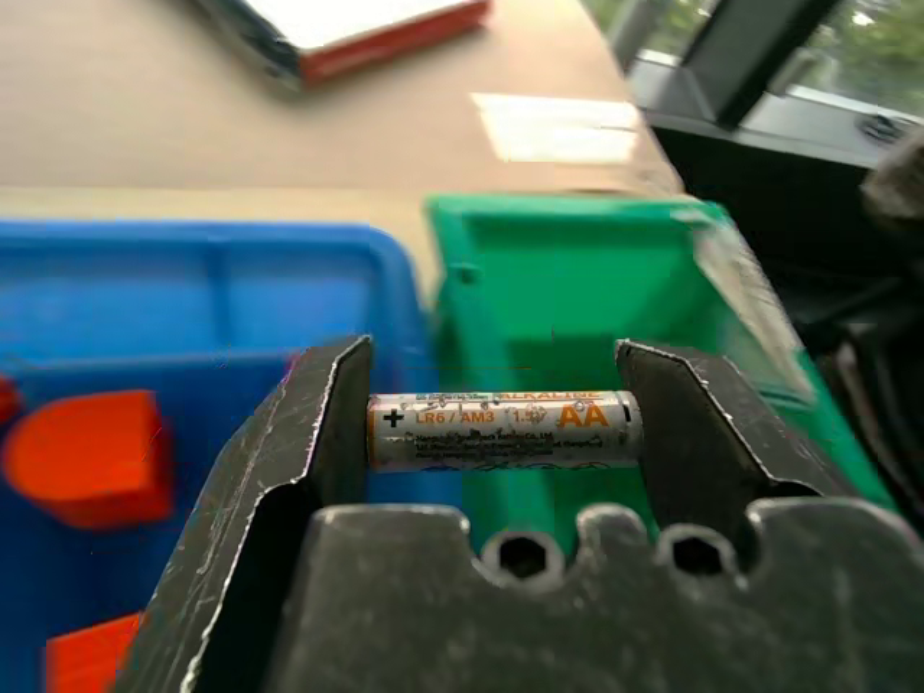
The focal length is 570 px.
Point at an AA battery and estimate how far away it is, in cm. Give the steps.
Position in the image: (503, 430)
Opposite edges: (369, 433), (642, 428)
Size in pixels = sqrt((642 - 369)**2 + (433 - 428)**2) = 273 px
True size ~ 4.6 cm
Distance = focal length * true size / size in pixels = 570 * 4.6 / 273 = 9.6 cm
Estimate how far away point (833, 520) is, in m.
0.06
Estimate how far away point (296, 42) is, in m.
0.30
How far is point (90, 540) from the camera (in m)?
0.17
